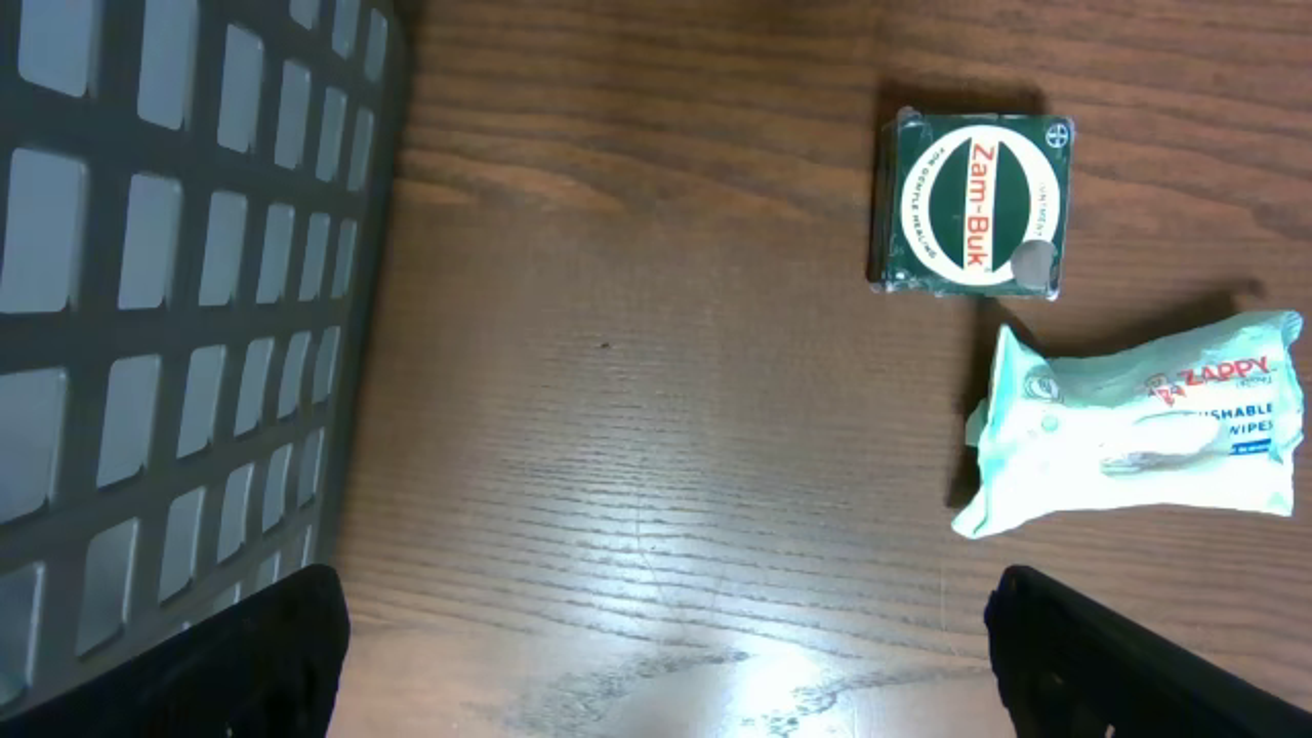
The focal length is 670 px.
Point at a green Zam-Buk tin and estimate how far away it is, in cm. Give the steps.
Pixel: (972, 177)
Edges: (876, 198), (1069, 209)
Size in the image = sqrt((1069 - 876)^2 + (209 - 198)^2) = 193 px
Actual size: about 6.6 cm
Distance = focal length * actual size / size in the image = 670 * 6.6 / 193 = 22.9 cm
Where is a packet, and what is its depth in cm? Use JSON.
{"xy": [1163, 421], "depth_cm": 22.5}
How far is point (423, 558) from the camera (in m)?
0.284
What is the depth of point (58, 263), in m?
0.119
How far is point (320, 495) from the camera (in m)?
0.260
